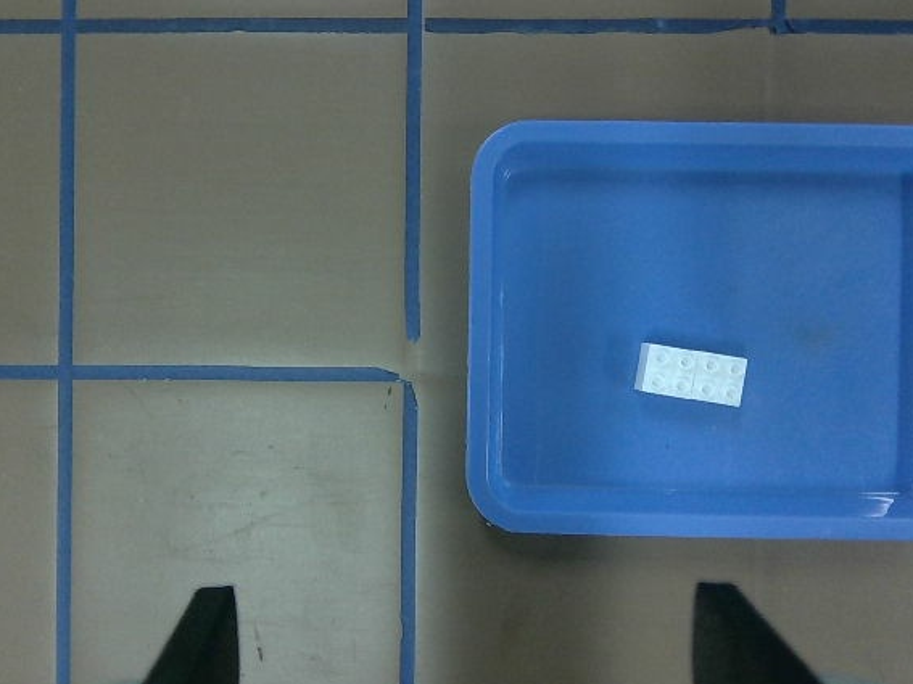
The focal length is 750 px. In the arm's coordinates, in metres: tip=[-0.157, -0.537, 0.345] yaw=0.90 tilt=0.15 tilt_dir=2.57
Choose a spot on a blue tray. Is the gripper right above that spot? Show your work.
Blue tray: at (764, 242)
Where the gripper would land: (442, 426)
Gap right in the picture ≈ 0.220 m
Gap up in the picture ≈ 0.121 m
Picture right, in the arm's axes = (cos(yaw), sin(yaw)) = (cos(0.90), sin(0.90)) = (0.622, 0.783)
Picture up, in the arm's axes = (-sin(yaw), cos(yaw)) = (-0.783, 0.622)
Move = gap right * picture right + gap up * picture up = 0.220 * (0.622, 0.783) + 0.121 * (-0.783, 0.622) = (0.042, 0.248) m
Target = tip + move = (-0.157, -0.537) + (0.042, 0.248) = (-0.115, -0.289) m
Distance to move = sqrt(0.042^2 + 0.248^2) = 0.252 m
Lined up (within 0.02 m)? 0.252 >= 0.02, so no
